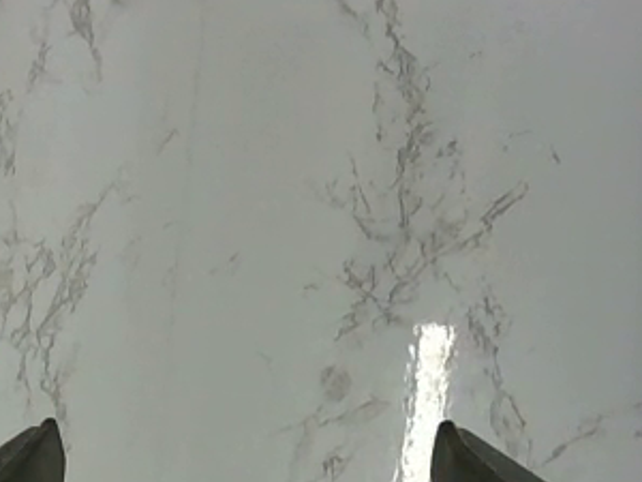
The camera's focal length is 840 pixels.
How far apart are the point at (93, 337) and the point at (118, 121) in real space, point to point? roughly 9.8cm
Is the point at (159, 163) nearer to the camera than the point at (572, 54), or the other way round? the point at (572, 54)
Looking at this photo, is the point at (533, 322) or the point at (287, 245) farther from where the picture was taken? the point at (287, 245)
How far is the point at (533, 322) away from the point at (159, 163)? roughly 17.3cm
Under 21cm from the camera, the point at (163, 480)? nope
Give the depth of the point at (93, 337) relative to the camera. roughly 37.3cm
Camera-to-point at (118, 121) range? roughly 37.6cm
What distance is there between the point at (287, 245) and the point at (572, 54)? roughly 12.1cm
